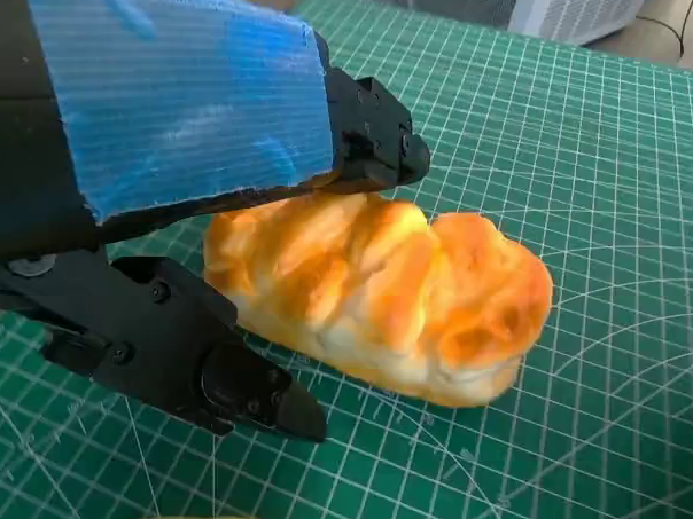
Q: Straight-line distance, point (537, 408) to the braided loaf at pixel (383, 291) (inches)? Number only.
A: 2.7
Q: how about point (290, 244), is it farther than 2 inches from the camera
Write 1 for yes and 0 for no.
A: 1
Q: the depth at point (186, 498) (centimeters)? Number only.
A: 12.8
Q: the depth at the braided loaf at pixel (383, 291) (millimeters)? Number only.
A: 125
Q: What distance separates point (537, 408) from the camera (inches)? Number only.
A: 5.8
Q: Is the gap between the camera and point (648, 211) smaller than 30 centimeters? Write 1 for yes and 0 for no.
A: 1
